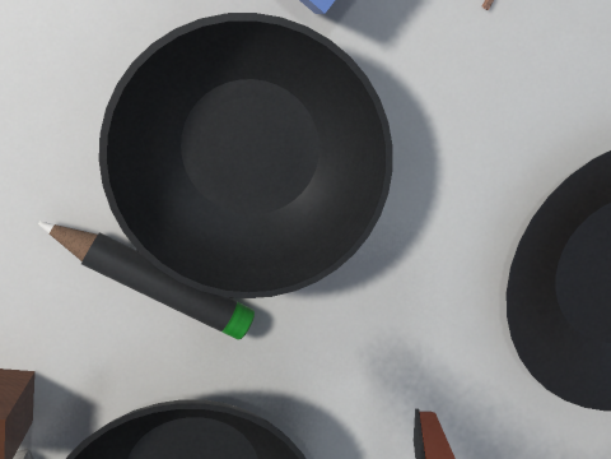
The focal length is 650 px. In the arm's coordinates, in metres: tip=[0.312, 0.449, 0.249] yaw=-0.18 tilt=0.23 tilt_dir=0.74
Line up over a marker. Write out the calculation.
Marker: at (153, 281)
Spot straight below the gripper: (219, 212)
Error right in the picture ≈ -0.031 m
Error up in the picture ≈ -0.029 m
Picture right, in the arm's axes = (cos(yaw), sin(yaw)) = (cos(-0.18), sin(-0.18)) = (0.984, -0.179)
Picture up, in the arm's axes = (-sin(yaw), cos(yaw)) = (0.179, 0.984)
Move = error right × picture right + error up × picture up = -0.031 × (0.984, -0.179) + (-0.029) × (0.179, 0.984) = (-0.036, -0.023) m
New position = tip + move = (0.312, 0.449) + (-0.036, -0.023) = (0.276, 0.426) m
Distance to move = √((-0.036)² + (-0.023)²) = 0.043 m
Lined up to begin with (within 0.02 m)? 0.043 ≥ 0.02, so no
